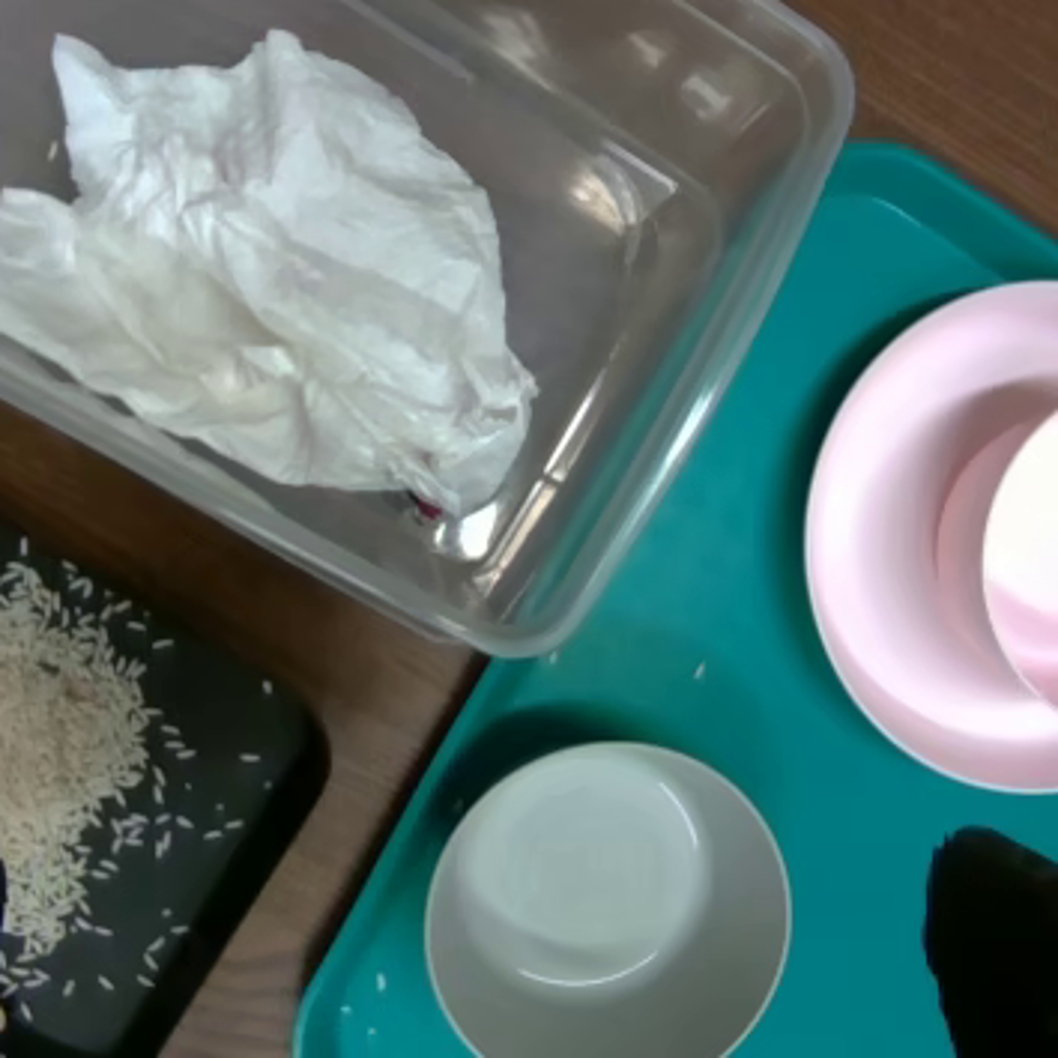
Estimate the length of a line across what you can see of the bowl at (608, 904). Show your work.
Real span ≈ 12.2 cm
Edge pixels: (428, 901), (787, 901)
Span in pixels = 787 - 428 = 359 px
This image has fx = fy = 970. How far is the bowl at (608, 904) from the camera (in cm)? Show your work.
Depth = focal length × real span / span in pixels = 970 × 12.2 / 359 = 33.0 cm
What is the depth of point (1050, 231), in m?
0.373
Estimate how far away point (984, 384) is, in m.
0.364
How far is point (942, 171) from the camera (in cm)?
35.1
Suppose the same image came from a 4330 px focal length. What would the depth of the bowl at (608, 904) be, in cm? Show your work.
Depth = focal length × real span / span in pixels = 4330 × 12.2 / 359 = 147.1 cm
